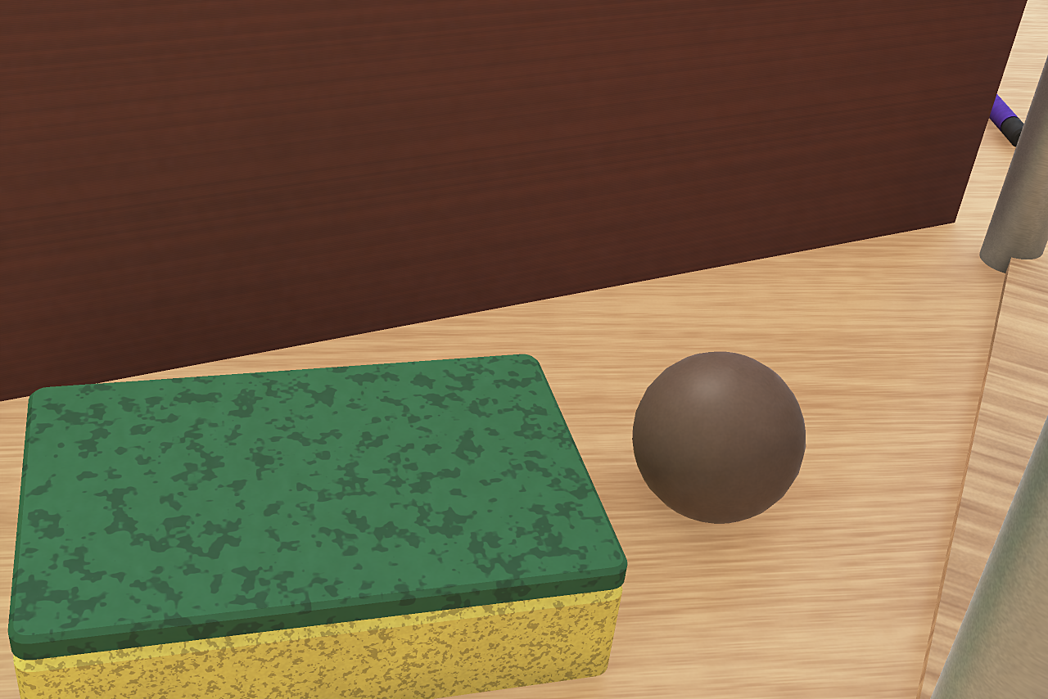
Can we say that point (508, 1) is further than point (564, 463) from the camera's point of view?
Yes

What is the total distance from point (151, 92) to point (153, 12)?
1.8 cm

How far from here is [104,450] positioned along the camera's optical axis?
256 millimetres

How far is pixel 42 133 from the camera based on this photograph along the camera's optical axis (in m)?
0.283

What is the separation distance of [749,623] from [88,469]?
141mm

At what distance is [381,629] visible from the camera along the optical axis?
0.235 meters

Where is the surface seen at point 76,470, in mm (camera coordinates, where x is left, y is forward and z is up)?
(87, 251, -24)

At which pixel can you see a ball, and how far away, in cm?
(719, 437), 27.8 cm

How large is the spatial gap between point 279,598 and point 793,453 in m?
0.120

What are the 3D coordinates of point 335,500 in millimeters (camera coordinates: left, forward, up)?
(37, 251, -30)

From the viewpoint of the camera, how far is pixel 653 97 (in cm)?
35.4

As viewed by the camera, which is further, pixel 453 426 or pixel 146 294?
pixel 146 294

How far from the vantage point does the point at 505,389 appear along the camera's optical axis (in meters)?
0.286

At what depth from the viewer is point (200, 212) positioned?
311 mm

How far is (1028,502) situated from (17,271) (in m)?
0.244

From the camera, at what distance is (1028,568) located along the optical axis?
0.123 m

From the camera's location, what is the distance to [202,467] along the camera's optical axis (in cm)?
25.5
